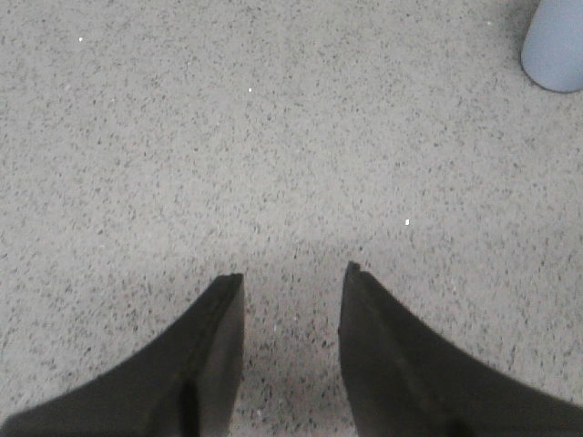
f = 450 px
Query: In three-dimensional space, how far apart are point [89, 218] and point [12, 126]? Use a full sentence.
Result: The distance from point [89, 218] to point [12, 126] is 92 millimeters.
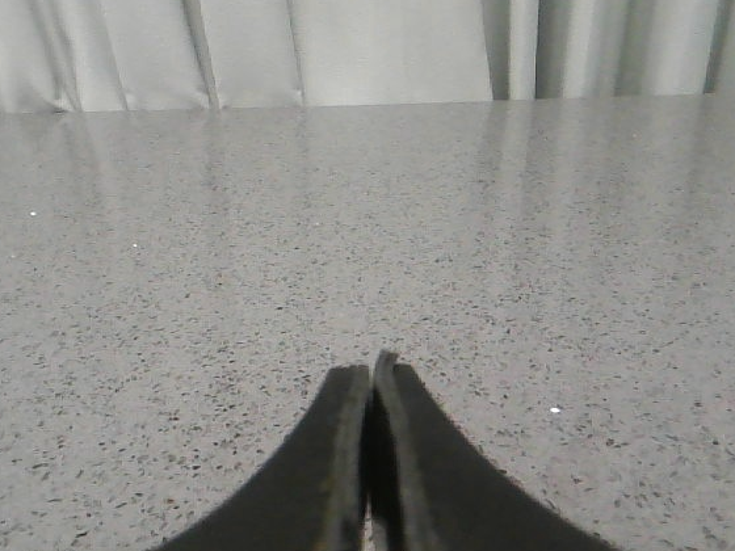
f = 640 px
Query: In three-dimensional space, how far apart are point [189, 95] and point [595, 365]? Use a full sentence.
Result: The distance from point [189, 95] to point [595, 365] is 532 millimeters.
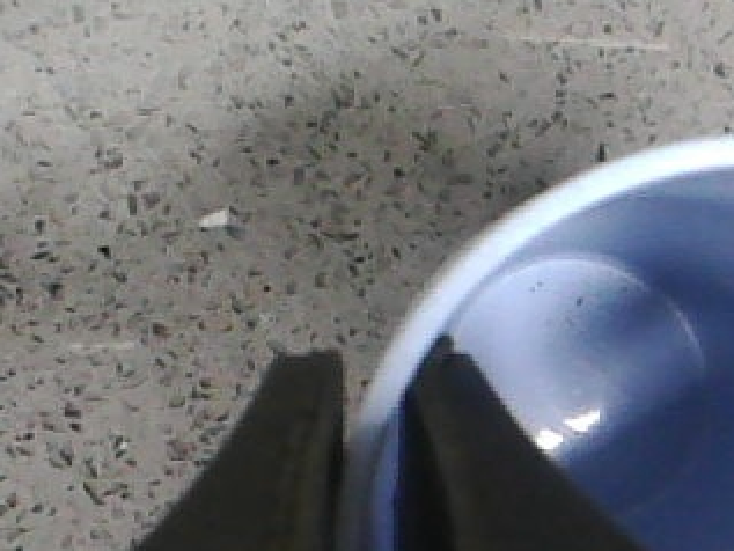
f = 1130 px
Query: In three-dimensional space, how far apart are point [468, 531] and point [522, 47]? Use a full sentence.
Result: The distance from point [468, 531] to point [522, 47] is 143 millimeters.
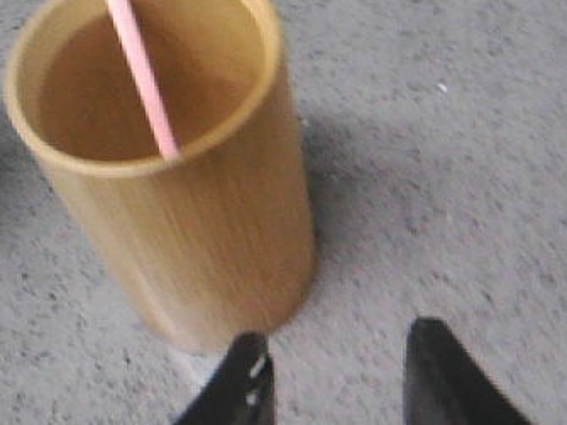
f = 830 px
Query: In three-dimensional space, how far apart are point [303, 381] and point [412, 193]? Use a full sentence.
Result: The distance from point [303, 381] to point [412, 193] is 95 millimeters.
